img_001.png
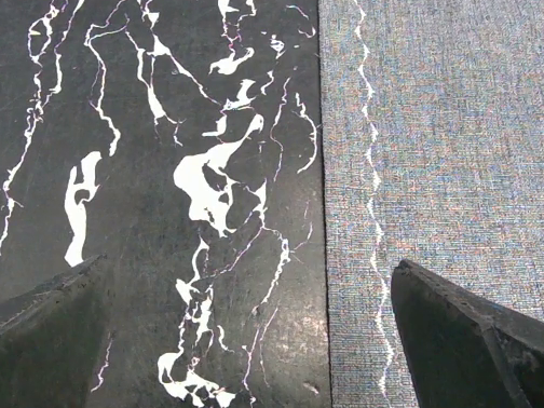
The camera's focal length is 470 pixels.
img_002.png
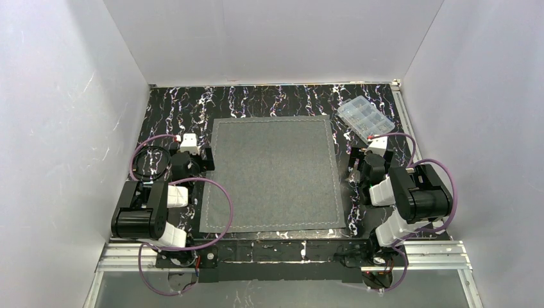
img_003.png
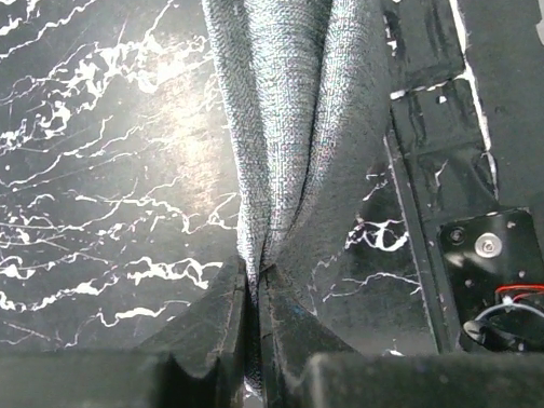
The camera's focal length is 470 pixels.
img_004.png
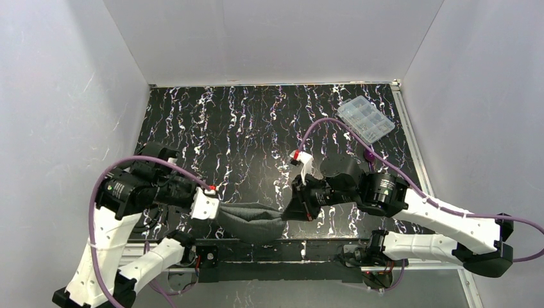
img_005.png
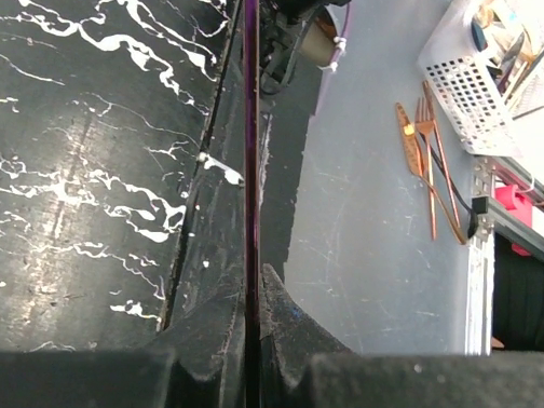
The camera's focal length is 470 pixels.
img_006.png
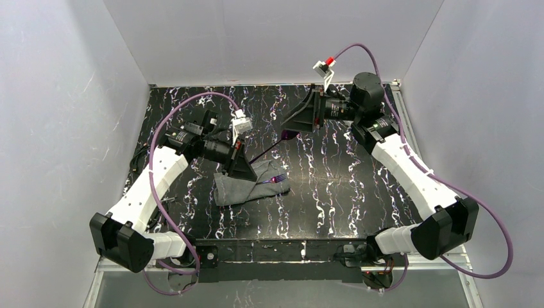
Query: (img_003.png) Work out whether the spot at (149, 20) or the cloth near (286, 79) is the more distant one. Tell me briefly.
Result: The spot at (149, 20) lies farther out.
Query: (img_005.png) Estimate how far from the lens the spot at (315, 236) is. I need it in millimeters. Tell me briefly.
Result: It's roughly 525 millimetres from the lens.
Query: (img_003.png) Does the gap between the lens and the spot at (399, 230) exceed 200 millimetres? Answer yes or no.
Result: yes
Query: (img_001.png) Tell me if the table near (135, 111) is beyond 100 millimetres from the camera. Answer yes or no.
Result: yes
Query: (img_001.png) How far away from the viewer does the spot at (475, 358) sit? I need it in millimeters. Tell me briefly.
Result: Maybe 95 millimetres.
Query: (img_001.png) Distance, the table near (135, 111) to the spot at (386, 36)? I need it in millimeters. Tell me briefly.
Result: About 125 millimetres apart.
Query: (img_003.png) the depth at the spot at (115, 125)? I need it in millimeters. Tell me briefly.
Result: The camera is 474 millimetres from the spot at (115, 125).
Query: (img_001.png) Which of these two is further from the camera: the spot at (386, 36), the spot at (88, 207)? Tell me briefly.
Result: The spot at (386, 36) is more distant.
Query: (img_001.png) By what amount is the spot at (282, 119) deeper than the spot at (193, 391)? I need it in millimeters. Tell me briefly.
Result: Depth difference is 43 millimetres.
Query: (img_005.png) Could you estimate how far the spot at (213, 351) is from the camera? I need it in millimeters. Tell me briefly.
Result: 76 millimetres or so.
